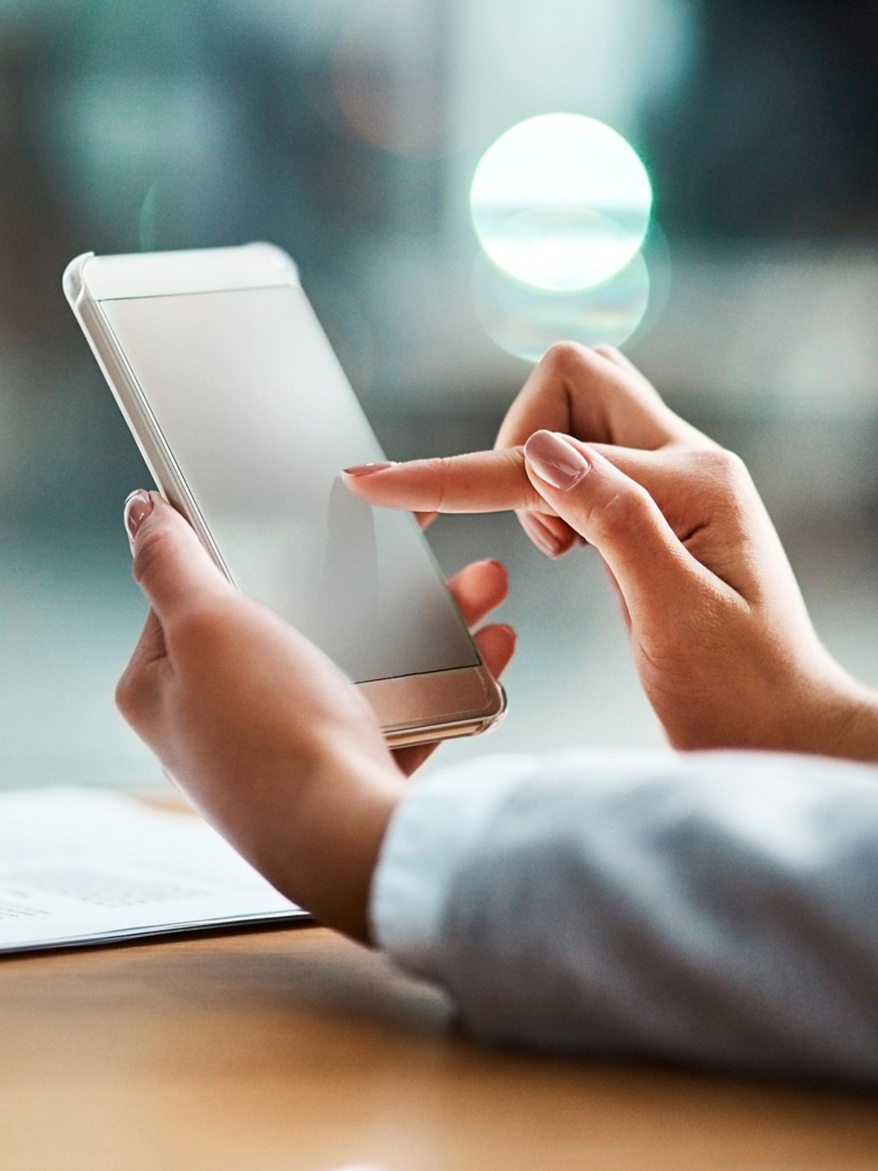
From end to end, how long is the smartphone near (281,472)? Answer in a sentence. The object referred to as the smartphone near (281,472) is roughly 145 mm long.
